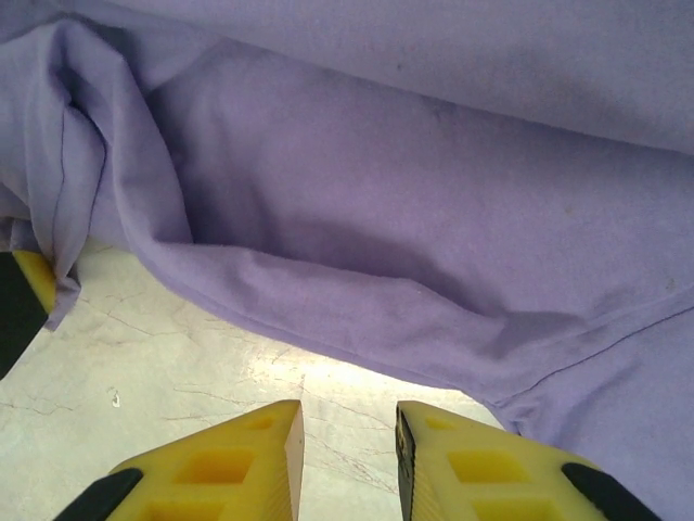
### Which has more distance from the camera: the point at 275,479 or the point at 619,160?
The point at 619,160

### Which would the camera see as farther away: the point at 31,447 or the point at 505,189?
The point at 31,447

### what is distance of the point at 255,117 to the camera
18.1 centimeters

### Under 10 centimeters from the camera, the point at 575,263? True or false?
False

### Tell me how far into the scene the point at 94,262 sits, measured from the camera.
22.5 centimeters

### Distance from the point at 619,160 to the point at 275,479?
15.0 centimeters

